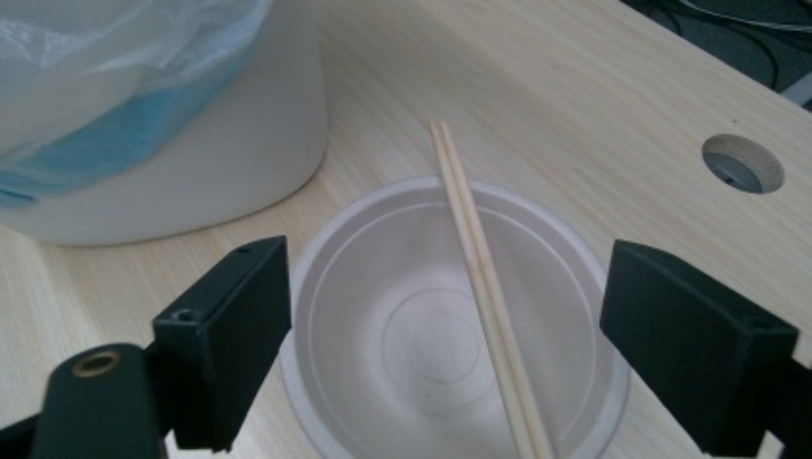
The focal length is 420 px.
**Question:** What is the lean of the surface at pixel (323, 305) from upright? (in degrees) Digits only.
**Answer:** 24

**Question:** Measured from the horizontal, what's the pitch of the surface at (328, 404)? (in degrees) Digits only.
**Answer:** 68

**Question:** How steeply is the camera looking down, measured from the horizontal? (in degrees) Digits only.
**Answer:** 58

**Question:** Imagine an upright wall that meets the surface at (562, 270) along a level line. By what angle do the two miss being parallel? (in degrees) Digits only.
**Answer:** 30

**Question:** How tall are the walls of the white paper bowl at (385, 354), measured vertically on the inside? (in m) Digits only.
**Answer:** 0.045

